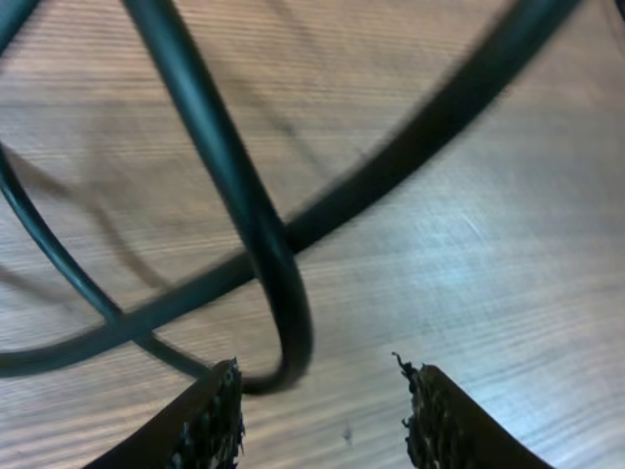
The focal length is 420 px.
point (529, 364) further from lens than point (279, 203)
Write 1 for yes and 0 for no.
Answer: 1
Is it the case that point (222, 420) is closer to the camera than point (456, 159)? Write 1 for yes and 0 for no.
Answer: 1
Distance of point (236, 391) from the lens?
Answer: 93 mm
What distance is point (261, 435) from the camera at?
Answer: 193 mm
